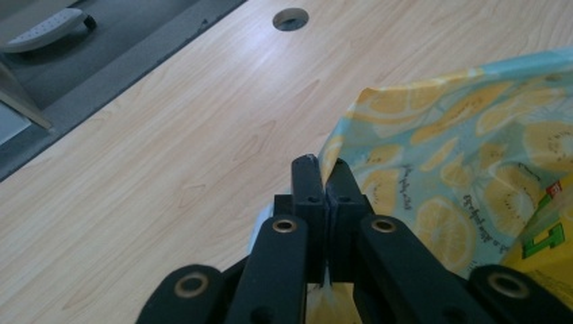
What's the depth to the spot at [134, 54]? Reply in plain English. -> From the lens, the spot at [134, 54] is about 132.5 cm away.
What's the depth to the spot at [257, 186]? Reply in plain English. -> From the lens, the spot at [257, 186] is about 28.1 cm away.
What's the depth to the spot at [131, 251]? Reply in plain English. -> From the lens, the spot at [131, 251] is about 26.8 cm away.
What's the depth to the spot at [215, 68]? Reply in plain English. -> From the lens, the spot at [215, 68] is about 36.8 cm away.
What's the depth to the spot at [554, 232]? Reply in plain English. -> From the lens, the spot at [554, 232] is about 16.1 cm away.
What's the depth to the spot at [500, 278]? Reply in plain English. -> From the lens, the spot at [500, 278] is about 5.8 cm away.
